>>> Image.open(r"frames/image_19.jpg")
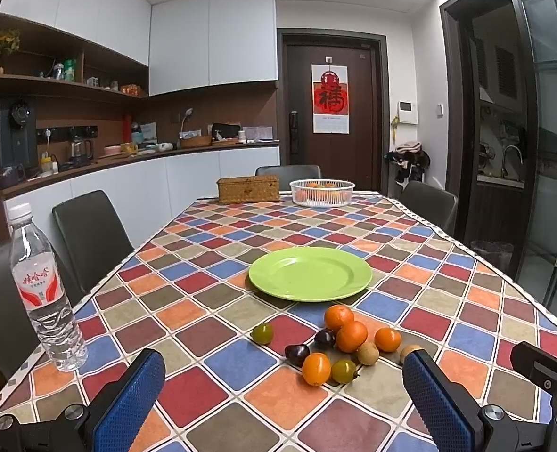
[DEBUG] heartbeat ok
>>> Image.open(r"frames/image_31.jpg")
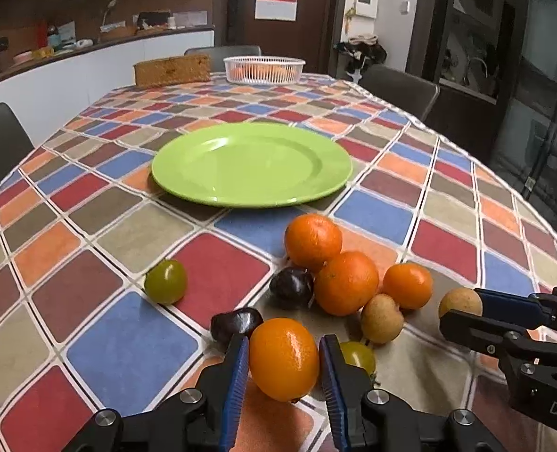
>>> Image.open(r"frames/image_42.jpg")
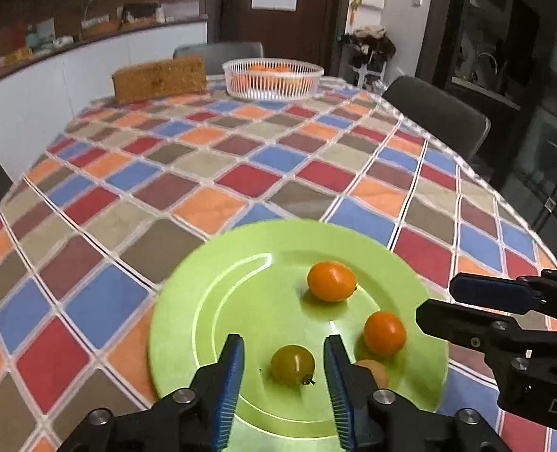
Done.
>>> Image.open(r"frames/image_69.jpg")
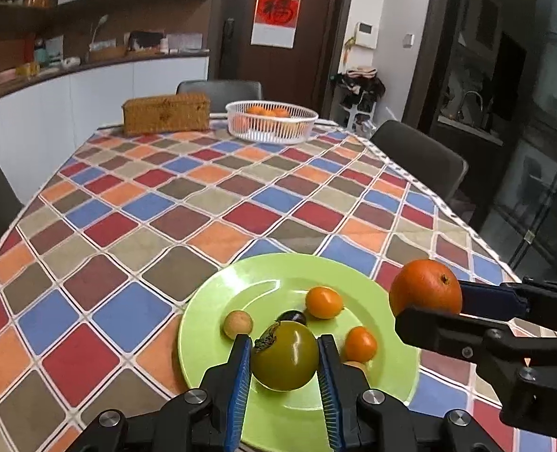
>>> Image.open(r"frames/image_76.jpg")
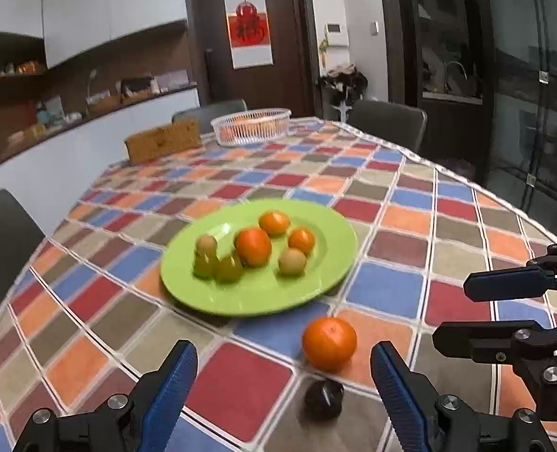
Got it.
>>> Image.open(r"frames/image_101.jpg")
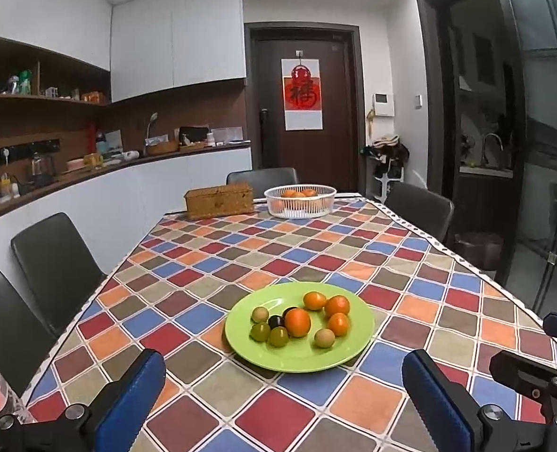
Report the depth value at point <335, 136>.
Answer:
2.52 m
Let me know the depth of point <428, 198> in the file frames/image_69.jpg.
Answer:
0.60 m
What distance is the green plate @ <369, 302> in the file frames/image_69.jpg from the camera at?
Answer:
0.29 m
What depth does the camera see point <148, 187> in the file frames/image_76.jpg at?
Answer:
0.63 m
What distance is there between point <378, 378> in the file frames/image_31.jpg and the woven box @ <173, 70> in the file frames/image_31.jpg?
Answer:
0.99 m
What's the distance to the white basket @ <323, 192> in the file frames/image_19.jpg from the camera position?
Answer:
1.08 m
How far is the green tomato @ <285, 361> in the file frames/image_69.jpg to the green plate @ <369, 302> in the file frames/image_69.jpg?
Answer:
0.21 m
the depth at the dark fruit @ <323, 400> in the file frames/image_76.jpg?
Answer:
0.15 m
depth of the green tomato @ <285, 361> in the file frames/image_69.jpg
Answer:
0.10 m
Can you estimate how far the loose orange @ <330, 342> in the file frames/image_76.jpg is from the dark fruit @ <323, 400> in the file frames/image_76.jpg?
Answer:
0.04 m
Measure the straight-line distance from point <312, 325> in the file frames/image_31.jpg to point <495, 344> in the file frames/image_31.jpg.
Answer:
0.11 m
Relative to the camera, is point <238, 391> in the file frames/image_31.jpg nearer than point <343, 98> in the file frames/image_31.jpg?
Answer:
Yes
